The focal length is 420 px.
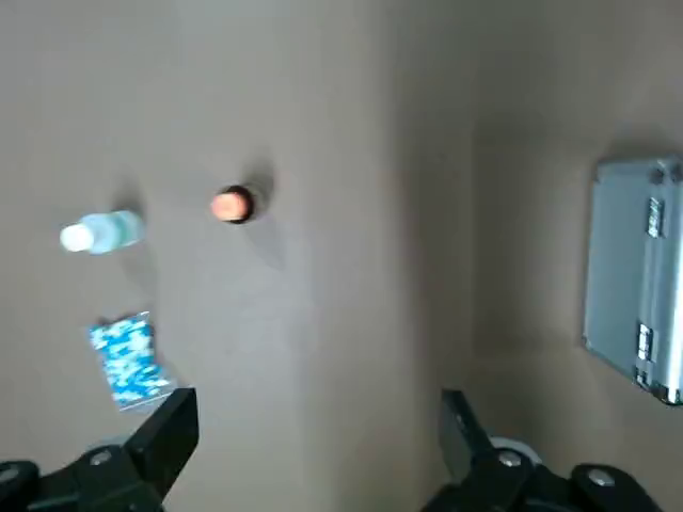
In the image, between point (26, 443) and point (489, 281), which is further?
point (26, 443)

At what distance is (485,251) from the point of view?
1.791 feet

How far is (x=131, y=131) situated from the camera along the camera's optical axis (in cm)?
52.2

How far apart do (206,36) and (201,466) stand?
0.588 meters

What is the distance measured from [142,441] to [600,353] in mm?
573

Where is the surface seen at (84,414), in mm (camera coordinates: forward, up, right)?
(592, -220, -373)

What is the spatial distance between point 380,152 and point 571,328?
0.353 meters

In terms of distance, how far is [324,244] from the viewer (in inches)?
21.49

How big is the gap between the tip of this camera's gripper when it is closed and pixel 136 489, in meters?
0.083

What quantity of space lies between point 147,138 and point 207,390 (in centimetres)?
35.0

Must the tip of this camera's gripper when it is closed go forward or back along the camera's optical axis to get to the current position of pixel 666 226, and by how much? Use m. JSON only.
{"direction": "forward", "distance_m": 0.240}

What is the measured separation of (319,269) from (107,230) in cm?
25.7

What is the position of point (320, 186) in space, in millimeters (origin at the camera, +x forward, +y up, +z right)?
(532, 97, -29)

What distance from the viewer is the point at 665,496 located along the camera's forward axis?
608mm

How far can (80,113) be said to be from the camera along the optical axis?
0.518 meters

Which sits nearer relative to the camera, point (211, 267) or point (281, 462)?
point (211, 267)

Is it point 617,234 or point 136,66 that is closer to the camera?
point 617,234

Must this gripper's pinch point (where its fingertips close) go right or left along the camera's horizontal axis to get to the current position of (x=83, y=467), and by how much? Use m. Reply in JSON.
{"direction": "left", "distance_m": 0.051}

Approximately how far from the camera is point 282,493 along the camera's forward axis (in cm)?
61.2

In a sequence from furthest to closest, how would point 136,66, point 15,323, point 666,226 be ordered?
point 15,323
point 136,66
point 666,226

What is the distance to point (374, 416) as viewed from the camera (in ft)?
1.933

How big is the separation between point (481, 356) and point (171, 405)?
20.34 inches

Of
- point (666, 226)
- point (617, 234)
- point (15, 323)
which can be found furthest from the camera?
point (15, 323)

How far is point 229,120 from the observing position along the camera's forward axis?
51.8cm

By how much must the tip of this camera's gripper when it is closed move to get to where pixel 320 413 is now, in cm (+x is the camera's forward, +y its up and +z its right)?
(43.3, -16.5, -2.4)

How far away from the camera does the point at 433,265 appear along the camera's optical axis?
550 millimetres

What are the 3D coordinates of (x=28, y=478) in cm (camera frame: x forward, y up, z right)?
(9.2, -4.8, -7.0)
